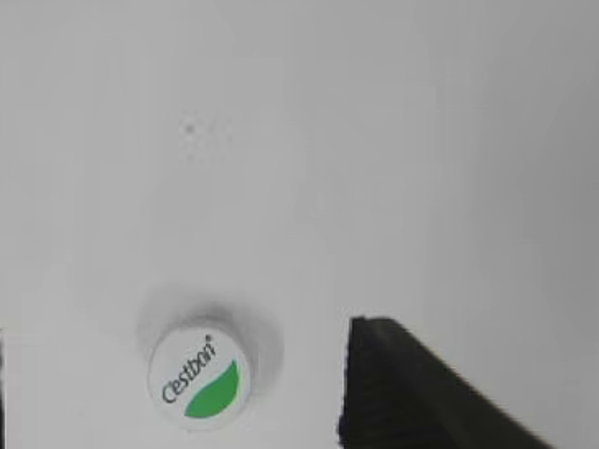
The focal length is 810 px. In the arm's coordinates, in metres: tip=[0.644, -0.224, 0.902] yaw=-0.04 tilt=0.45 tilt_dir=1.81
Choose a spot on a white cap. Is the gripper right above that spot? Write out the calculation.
White cap: pixel (199, 364)
Going straight down, the gripper lands at: (221, 300)
Gap right in the picture ≈ -0.006 m
Gap up in the picture ≈ -0.017 m
Picture right, in the arm's axes = (cos(yaw), sin(yaw)) = (cos(-0.04), sin(-0.04)) = (0.999, -0.040)
Picture up, in the arm's axes = (-sin(yaw), cos(yaw)) = (0.040, 0.999)
Move = gap right * picture right + gap up * picture up = -0.006 * (0.999, -0.040) + (-0.017) * (0.040, 0.999) = (-0.007, -0.017) m
Target = tip + move = (0.644, -0.224) + (-0.007, -0.017) = (0.637, -0.241) m
Distance to move = sqrt((-0.007)^2 + (-0.017)^2) = 0.018 m
Lined up (within 0.02 m)? 0.018 < 0.02, so yes
